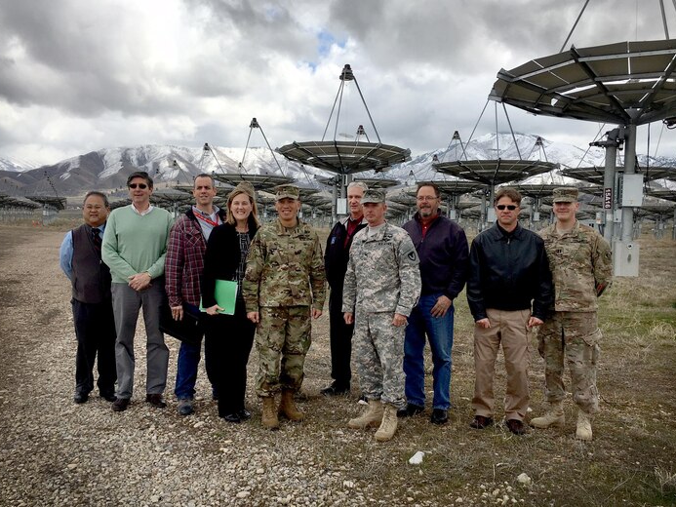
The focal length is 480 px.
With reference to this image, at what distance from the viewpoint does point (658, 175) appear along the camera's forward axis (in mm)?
26850

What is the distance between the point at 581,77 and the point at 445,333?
10.3m

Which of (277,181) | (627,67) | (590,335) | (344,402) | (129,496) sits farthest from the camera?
(277,181)

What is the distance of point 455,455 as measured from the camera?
3.84 meters

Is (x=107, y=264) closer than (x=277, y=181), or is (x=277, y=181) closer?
(x=107, y=264)

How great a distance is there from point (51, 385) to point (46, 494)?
251cm

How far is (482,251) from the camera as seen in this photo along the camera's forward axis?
4.46 metres

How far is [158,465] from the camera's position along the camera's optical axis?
3691mm

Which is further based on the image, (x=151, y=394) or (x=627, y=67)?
(x=627, y=67)

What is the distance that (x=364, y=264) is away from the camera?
174 inches

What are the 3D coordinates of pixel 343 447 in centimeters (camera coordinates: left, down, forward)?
(-5, 164, 406)

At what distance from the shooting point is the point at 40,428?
425 centimetres

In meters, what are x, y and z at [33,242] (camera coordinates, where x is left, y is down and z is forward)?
(19.98, -0.74, 31.31)

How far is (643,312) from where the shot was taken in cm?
1046

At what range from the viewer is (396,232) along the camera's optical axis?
14.2ft

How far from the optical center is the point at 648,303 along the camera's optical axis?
455 inches

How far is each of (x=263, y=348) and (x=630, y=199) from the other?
13.2 metres

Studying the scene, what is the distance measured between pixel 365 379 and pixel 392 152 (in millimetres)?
16534

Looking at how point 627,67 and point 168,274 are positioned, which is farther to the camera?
point 627,67

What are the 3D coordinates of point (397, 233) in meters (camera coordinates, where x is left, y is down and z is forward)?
(-0.53, -0.18, 4.31)

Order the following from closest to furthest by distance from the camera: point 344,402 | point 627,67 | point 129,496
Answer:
1. point 129,496
2. point 344,402
3. point 627,67

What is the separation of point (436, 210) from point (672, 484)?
9.23 ft

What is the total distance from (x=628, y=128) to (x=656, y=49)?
407 centimetres
